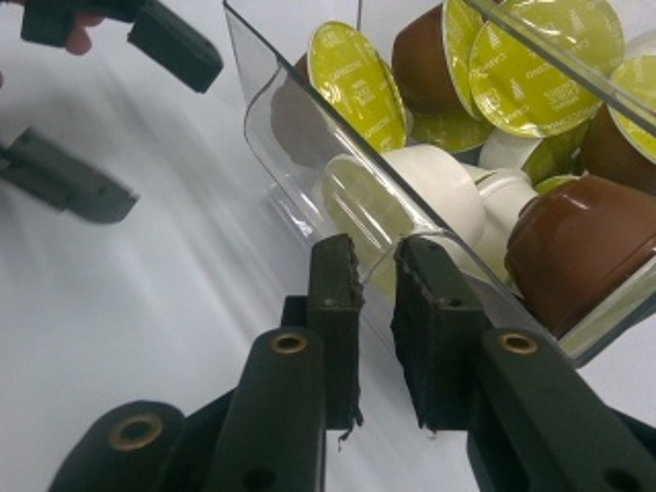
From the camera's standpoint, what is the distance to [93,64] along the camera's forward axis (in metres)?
0.284

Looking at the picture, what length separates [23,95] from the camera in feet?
0.884

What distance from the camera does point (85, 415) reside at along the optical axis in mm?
177

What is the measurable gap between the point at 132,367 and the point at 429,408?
149mm

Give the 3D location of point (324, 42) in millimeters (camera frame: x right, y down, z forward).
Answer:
(-1, -81, 177)

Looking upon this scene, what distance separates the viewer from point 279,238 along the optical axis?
21.9cm

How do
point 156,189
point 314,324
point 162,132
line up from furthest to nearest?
point 162,132 > point 156,189 > point 314,324

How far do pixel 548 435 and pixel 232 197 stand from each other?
0.200 metres

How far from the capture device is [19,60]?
0.936 ft

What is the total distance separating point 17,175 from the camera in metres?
0.145

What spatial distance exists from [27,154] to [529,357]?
0.154 metres

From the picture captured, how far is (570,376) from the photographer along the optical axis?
0.062 m

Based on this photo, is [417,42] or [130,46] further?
[130,46]

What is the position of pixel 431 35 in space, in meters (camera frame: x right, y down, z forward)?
(0.040, -0.082, 0.172)

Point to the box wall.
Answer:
(312,124)

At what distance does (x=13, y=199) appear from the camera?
0.230 meters

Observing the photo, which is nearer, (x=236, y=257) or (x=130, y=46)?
(x=236, y=257)

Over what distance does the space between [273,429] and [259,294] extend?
0.151 meters
